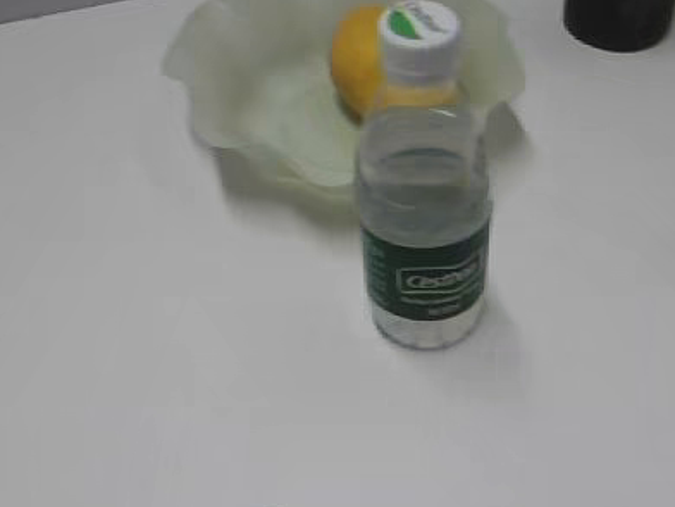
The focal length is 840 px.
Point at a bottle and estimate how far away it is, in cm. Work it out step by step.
Location: (421, 181)
Edges: (355, 182), (485, 166)
Size in the image = √((485 - 355)² + (182 - 166)²) = 131 px
True size ≈ 5.6 cm
Distance from the camera = focal length × true size / size in the image = 840 × 5.6 / 131 = 35.9 cm
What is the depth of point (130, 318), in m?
0.45
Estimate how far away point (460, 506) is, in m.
0.38
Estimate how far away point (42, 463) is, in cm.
39.6
